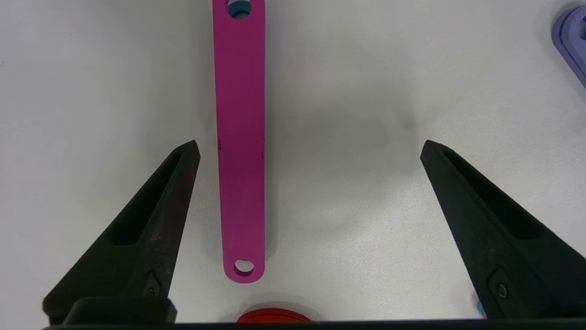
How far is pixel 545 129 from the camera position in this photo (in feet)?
0.451

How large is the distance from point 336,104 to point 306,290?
99mm

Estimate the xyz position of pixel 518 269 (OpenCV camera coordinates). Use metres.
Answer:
(0.056, 0.026, 0.071)

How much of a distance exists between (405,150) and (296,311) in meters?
0.103

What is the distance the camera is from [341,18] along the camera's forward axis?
0.125m

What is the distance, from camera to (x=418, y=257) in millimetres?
154

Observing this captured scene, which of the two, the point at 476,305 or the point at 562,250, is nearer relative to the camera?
the point at 562,250

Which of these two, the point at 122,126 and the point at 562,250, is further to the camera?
the point at 122,126

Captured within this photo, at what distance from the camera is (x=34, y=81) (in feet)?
0.430

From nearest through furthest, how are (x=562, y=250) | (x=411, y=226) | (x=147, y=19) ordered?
1. (x=562, y=250)
2. (x=147, y=19)
3. (x=411, y=226)

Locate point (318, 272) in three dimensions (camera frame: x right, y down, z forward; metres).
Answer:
(0.015, 0.058, 0.155)

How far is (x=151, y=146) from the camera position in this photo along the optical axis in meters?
0.138

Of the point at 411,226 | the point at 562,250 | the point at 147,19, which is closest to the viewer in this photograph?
the point at 562,250

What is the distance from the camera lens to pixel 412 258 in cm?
15.4

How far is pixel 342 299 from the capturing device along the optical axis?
160mm

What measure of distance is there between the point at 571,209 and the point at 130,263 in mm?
196

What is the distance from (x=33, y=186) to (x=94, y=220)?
0.032 metres

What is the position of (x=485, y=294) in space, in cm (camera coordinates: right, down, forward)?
(5.7, 3.8, 8.5)

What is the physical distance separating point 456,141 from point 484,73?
0.105 feet

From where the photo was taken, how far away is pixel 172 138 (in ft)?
0.451

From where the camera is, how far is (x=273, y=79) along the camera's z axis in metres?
0.131

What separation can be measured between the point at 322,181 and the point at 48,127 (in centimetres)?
13.1

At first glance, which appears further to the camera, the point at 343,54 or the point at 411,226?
the point at 411,226
